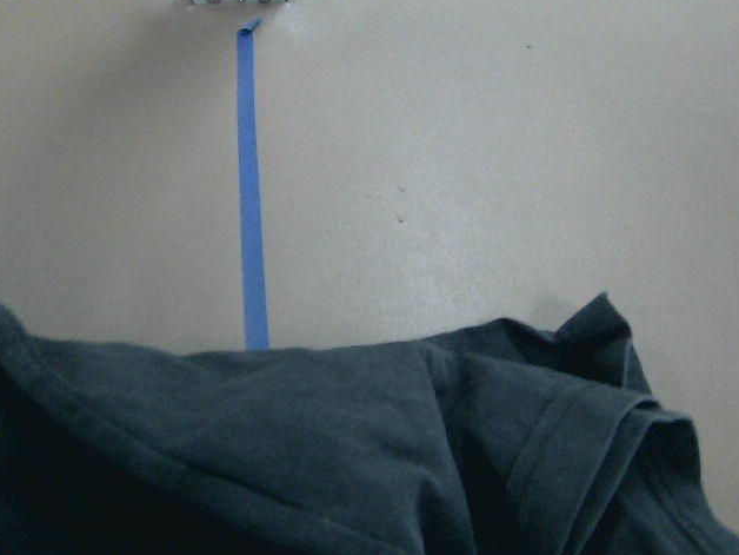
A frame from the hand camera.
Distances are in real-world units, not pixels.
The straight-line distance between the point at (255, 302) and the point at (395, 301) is six centimetres.
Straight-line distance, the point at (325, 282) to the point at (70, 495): thirteen centimetres.
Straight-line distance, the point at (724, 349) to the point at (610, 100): seventeen centimetres.
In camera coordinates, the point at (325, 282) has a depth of twenty-five centimetres.
